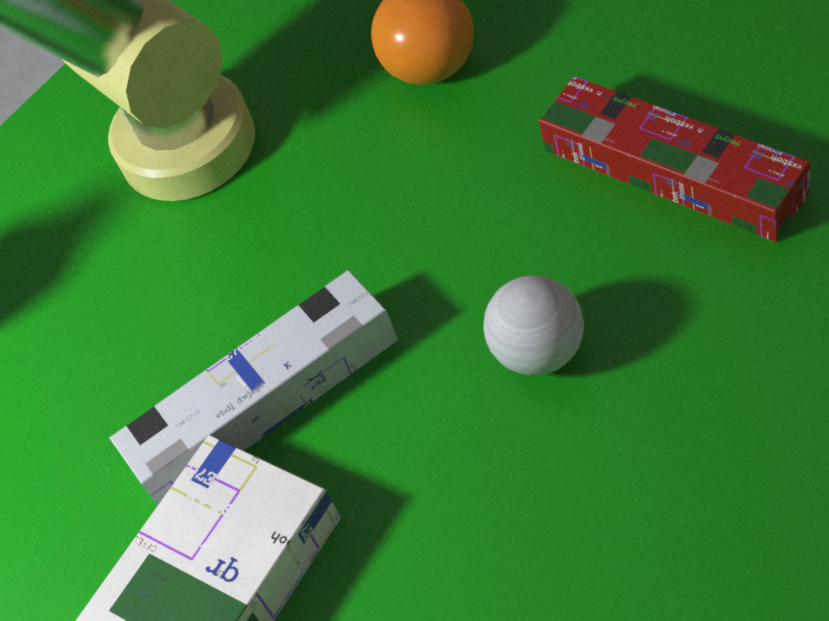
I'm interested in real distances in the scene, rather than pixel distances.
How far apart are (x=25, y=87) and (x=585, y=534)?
1707 millimetres

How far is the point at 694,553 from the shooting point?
0.87 metres

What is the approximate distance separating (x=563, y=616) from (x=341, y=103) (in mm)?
450

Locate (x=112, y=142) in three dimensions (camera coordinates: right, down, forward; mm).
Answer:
(-223, -124, 1109)

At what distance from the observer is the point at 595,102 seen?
1.03 m

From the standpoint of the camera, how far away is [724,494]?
2.903ft

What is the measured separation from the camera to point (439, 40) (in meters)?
1.07

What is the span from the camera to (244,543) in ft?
2.91

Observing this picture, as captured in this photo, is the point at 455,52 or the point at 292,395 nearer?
the point at 292,395

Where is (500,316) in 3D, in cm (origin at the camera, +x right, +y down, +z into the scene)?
(5.3, 0.3, 92.2)

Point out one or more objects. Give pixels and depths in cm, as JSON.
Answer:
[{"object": "box", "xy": [259, 382], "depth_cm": 95.5}]

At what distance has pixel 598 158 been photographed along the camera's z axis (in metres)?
1.03

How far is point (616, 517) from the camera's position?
89.1cm

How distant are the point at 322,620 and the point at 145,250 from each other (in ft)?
1.09

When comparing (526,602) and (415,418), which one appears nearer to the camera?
(526,602)

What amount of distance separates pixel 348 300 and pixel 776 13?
0.39 meters

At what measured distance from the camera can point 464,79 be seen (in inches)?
44.06

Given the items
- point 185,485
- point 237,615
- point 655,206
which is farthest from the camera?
point 655,206
